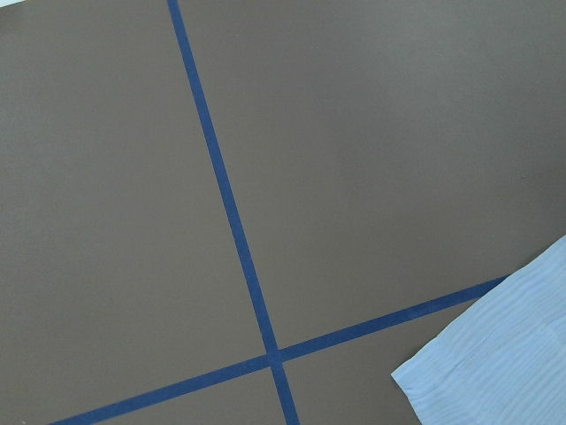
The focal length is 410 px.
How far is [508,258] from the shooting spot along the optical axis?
0.348 meters

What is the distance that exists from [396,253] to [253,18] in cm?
26.3

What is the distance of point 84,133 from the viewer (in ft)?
1.225

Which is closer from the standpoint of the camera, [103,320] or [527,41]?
[103,320]

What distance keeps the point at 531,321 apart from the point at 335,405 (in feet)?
0.570

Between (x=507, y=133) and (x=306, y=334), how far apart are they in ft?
0.838

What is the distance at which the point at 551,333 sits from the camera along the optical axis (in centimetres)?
33.3

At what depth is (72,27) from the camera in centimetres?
39.9

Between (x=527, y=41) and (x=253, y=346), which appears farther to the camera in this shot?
(x=527, y=41)

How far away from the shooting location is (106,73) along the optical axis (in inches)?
15.24

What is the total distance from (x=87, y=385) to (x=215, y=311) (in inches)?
4.52

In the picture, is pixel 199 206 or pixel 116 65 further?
pixel 116 65

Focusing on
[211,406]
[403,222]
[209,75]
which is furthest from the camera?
[209,75]

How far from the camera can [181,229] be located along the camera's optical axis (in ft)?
1.159

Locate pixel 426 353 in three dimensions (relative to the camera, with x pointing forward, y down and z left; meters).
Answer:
(0.329, 0.111, -0.114)

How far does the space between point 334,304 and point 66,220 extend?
24.0cm

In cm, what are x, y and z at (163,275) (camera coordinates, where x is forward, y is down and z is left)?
(34.5, 5.1, 10.1)

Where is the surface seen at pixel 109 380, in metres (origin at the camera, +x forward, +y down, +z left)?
(0.326, 0.131, 0.138)

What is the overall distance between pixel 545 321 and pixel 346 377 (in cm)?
17.0

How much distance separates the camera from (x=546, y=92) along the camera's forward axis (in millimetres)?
384

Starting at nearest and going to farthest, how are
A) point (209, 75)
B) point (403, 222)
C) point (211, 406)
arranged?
point (211, 406) → point (403, 222) → point (209, 75)

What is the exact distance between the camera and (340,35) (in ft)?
1.303

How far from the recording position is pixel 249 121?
37.6 centimetres
